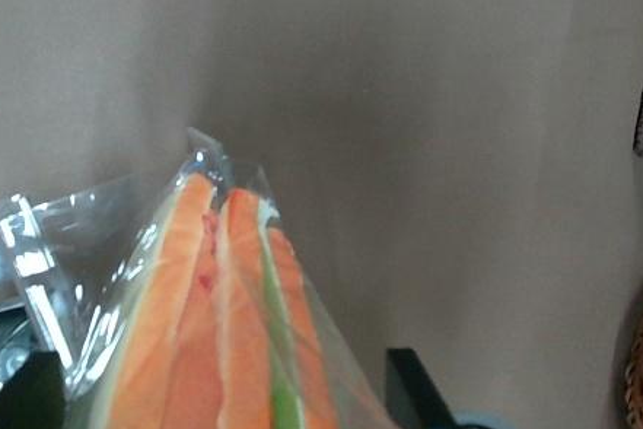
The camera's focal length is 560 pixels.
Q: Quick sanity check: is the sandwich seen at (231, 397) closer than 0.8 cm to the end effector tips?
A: no
